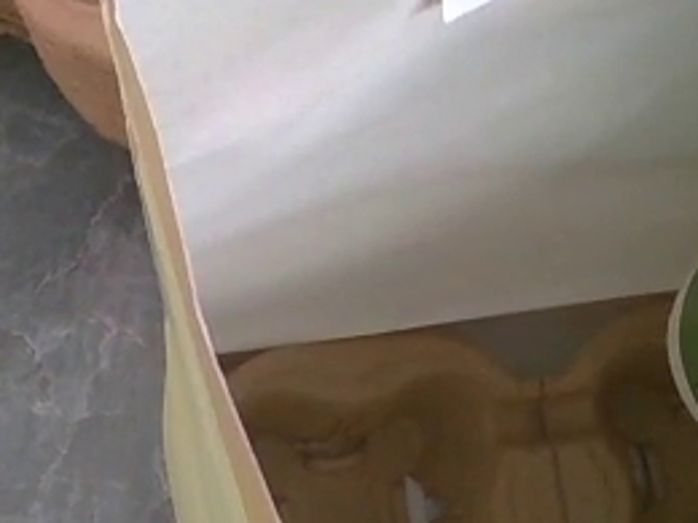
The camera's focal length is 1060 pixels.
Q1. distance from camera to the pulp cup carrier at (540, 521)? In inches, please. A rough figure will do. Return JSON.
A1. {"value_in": 12}

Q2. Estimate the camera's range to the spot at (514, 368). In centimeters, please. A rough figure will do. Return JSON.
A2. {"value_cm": 31}

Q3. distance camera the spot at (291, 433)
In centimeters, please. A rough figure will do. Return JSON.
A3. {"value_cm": 32}

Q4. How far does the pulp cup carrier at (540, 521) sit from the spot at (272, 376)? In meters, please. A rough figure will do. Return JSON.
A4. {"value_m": 0.09}

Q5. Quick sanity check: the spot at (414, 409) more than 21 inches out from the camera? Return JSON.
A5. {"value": false}

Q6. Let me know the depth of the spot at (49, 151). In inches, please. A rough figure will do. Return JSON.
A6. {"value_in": 14}

